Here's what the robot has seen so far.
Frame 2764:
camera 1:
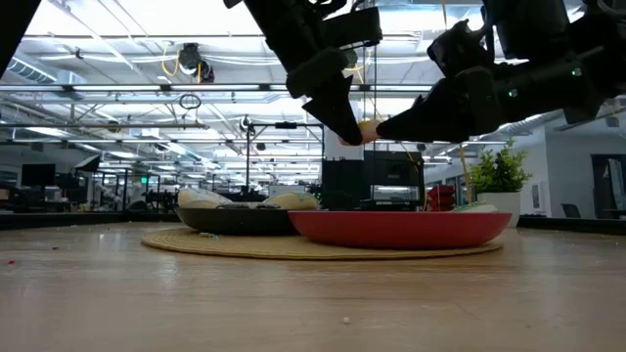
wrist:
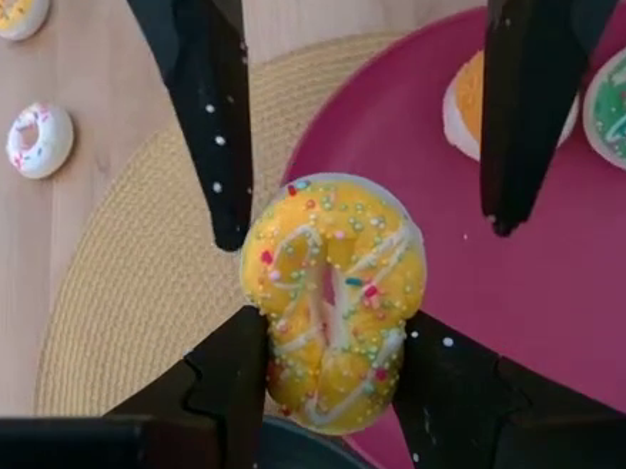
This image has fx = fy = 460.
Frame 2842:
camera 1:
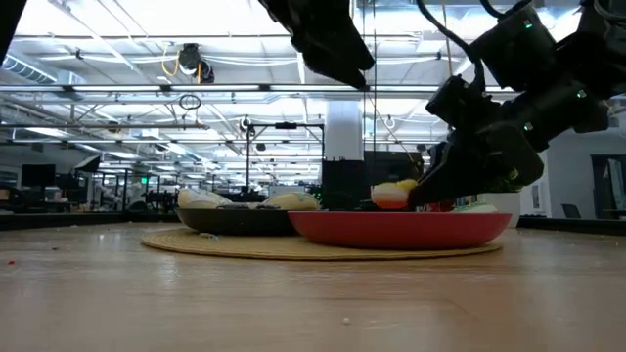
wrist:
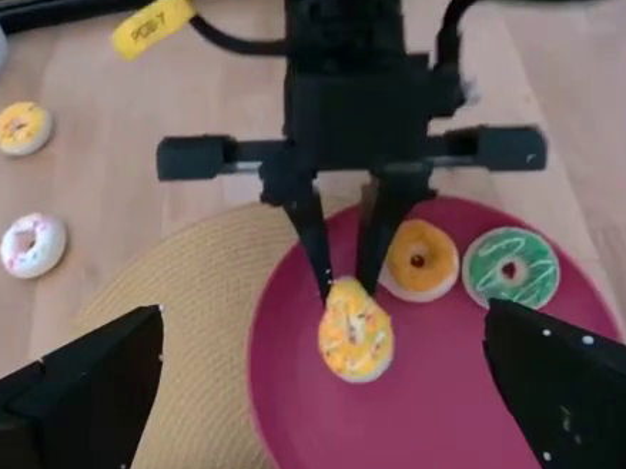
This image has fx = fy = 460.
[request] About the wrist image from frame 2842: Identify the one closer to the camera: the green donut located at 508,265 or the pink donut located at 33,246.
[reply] The green donut.
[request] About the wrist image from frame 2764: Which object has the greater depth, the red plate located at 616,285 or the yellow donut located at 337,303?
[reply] The more distant is the red plate.
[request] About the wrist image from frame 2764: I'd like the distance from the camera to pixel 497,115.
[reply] The camera is 3.7 inches from pixel 497,115.
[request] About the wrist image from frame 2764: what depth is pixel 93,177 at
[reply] About 10.8 inches from the camera.
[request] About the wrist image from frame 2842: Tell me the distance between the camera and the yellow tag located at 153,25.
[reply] The yellow tag located at 153,25 sits about 8.0 inches away.
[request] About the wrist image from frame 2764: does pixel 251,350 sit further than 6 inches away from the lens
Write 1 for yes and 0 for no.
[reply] 0
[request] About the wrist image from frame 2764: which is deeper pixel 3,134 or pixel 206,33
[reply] The farther one is pixel 3,134.
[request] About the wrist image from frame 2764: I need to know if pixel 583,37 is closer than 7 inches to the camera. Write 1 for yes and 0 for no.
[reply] 1
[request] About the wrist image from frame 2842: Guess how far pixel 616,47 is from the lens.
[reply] About 14.1 inches.
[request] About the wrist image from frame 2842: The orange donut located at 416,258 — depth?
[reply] Its depth is about 11.0 inches.
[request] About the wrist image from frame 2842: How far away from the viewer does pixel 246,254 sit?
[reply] Somewhere near 12.3 inches.
